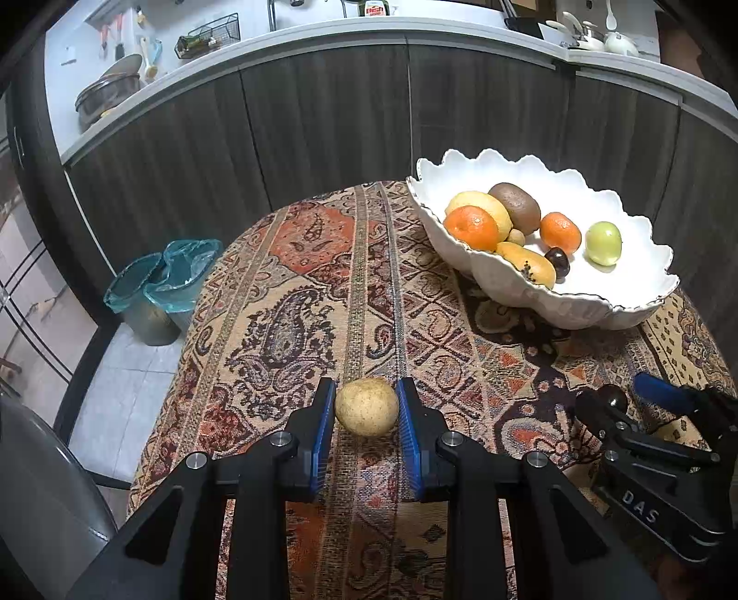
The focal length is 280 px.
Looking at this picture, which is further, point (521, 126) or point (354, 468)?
point (521, 126)

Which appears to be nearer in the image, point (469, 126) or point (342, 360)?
point (342, 360)

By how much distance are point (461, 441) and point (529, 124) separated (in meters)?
0.820

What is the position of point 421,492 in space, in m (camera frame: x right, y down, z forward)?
(0.015, 0.047, 0.063)

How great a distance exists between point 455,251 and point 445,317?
5.1 centimetres

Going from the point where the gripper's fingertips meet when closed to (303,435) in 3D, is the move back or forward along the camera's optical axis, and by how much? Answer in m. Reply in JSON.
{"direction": "back", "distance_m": 0.050}

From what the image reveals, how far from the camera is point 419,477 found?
65 mm

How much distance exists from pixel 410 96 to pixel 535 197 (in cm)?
44.1

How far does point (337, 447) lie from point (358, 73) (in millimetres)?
715

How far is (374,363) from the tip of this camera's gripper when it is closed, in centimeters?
5.5

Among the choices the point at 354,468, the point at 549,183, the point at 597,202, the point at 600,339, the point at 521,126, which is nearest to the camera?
the point at 354,468

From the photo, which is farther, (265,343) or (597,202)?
(597,202)

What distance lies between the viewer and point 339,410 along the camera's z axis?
0.368 feet

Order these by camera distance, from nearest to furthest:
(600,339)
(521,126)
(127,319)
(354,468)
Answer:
1. (354,468)
2. (600,339)
3. (521,126)
4. (127,319)

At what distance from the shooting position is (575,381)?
0.518 feet

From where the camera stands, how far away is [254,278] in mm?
255

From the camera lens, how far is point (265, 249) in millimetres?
291

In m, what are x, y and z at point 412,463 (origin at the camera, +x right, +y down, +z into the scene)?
(0.014, 0.044, 0.074)

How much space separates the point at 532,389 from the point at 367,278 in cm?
15.9

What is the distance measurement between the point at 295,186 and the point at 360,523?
0.767 metres

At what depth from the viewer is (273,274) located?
10.10 inches

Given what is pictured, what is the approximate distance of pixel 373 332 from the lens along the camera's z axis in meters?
0.203

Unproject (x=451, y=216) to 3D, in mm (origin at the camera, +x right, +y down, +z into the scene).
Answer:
(65, -74, 199)

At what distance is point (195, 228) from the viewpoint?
78.1 cm

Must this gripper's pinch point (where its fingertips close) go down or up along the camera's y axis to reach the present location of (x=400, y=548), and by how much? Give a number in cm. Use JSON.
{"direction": "down", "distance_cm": 8.1}

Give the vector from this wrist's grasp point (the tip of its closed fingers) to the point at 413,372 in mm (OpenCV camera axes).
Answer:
(30, 3, 47)

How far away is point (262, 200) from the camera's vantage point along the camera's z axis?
0.732 meters
